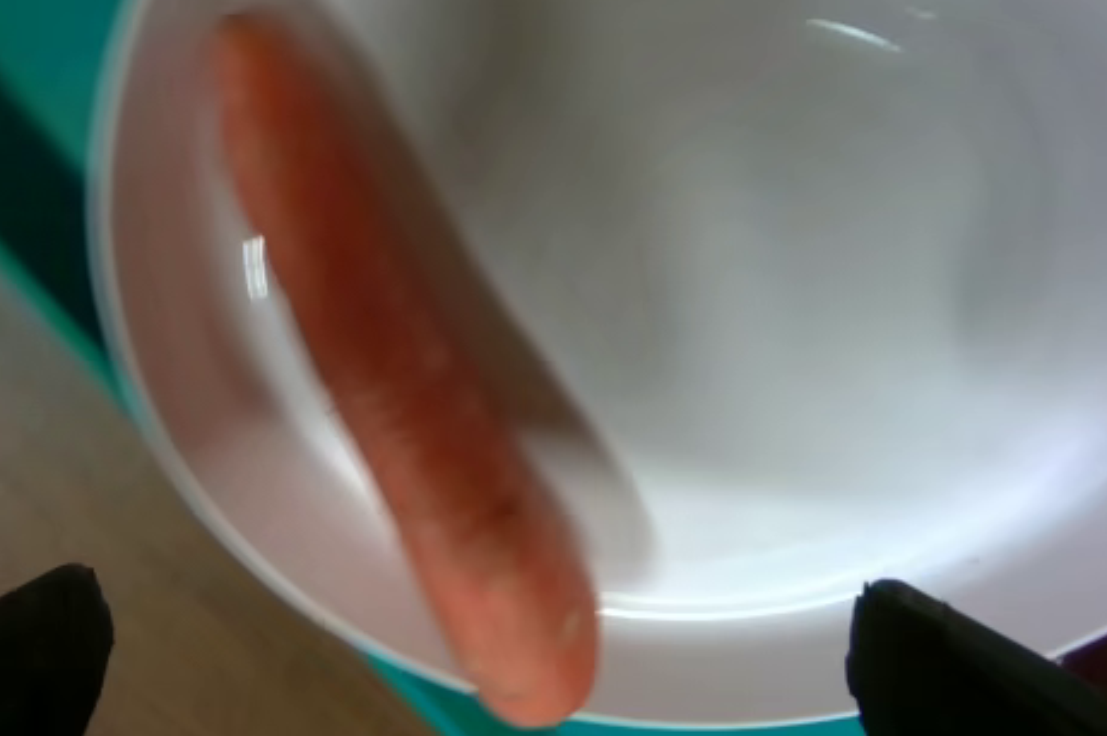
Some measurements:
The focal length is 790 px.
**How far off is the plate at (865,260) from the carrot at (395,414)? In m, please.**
Approx. 0.080m.

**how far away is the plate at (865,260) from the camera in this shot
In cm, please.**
Approx. 12.6cm.

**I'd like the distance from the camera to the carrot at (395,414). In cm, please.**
Approx. 12.2cm.

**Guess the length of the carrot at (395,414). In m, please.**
Approx. 0.129m.

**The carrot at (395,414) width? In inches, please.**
Approx. 0.9in.

